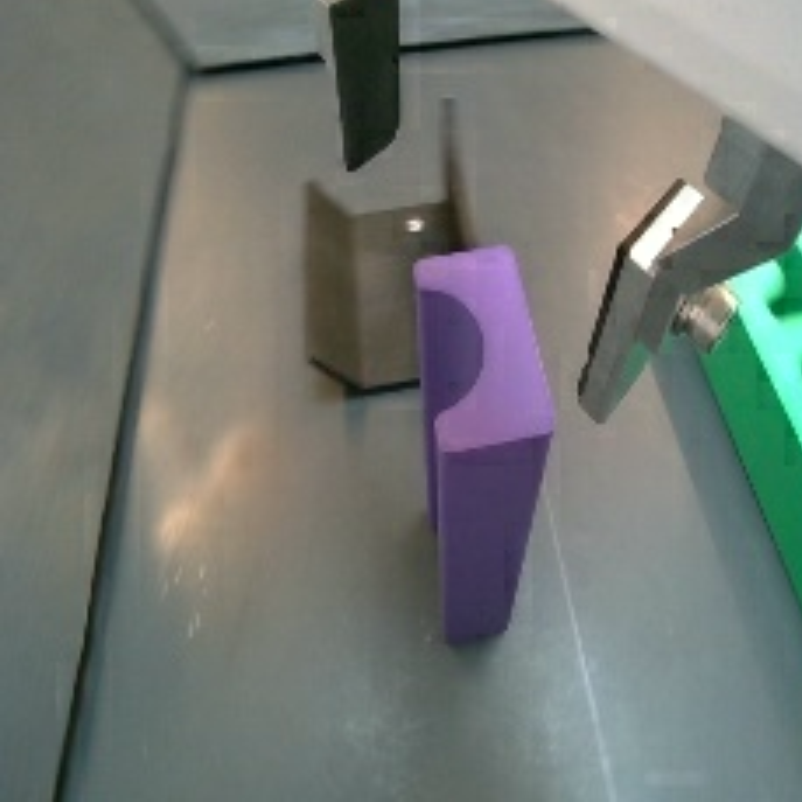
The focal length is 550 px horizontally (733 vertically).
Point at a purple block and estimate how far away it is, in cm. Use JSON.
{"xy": [488, 397], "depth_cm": 16.8}
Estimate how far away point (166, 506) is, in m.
0.315
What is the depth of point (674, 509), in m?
0.311
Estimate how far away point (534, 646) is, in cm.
27.9
